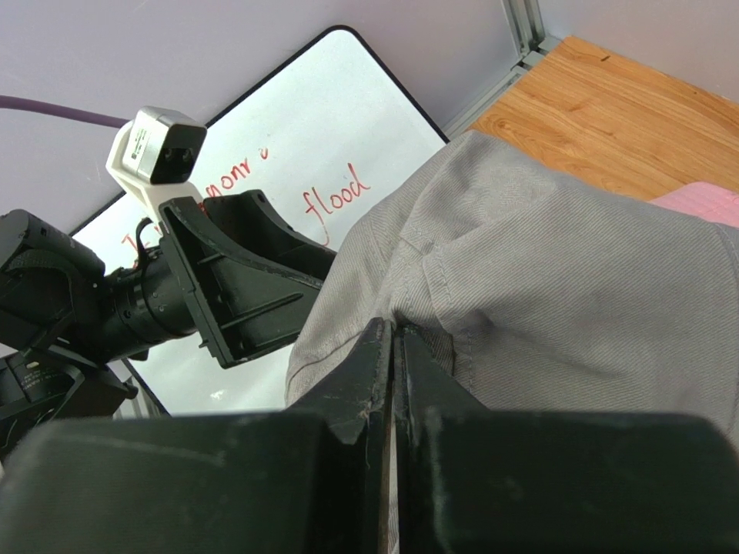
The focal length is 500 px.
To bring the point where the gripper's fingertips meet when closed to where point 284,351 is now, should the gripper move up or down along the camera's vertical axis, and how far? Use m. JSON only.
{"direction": "down", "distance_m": 0.062}

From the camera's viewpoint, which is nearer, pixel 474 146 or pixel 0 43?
pixel 474 146

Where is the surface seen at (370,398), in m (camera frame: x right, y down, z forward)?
(0.000, 0.021, 0.087)

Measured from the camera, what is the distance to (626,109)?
53.5 cm

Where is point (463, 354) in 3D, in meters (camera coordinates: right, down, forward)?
(0.028, 0.023, 0.147)

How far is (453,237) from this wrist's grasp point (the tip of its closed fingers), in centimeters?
3.5

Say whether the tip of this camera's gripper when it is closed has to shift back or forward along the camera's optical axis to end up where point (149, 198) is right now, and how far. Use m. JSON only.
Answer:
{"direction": "forward", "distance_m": 0.148}

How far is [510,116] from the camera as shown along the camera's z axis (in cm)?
60.9

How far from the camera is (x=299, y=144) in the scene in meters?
0.542

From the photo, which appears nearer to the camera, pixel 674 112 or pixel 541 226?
pixel 541 226

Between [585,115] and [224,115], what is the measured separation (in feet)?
1.338

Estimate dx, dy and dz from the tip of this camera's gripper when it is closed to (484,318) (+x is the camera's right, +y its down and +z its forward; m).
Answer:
(0.025, -0.005, -0.007)

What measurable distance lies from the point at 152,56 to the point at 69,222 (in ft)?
0.656

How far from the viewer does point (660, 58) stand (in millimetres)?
521

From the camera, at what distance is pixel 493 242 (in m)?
0.146

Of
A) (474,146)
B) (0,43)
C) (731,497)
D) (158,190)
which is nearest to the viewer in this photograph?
(731,497)

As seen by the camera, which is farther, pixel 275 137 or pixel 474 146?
pixel 275 137

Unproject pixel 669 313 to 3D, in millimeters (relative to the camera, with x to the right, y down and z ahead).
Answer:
(93, 11, 147)

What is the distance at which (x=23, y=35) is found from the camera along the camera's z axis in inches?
17.04

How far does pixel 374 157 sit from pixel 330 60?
0.118m

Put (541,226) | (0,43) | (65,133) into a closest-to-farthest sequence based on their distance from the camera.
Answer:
1. (541,226)
2. (0,43)
3. (65,133)

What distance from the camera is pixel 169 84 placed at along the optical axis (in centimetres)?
51.1

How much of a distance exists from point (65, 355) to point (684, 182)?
0.540m

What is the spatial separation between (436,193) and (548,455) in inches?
5.54

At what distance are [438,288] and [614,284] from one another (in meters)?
0.054

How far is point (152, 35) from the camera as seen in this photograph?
1.563 ft

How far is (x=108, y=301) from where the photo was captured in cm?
31.9
